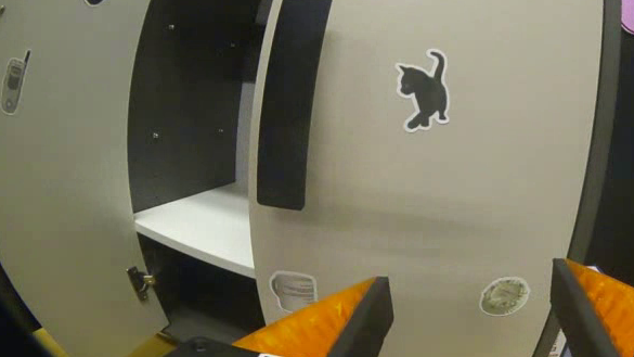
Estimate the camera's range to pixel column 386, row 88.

About 9.8 inches

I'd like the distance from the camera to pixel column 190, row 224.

About 18.1 inches

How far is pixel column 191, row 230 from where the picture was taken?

About 17.2 inches

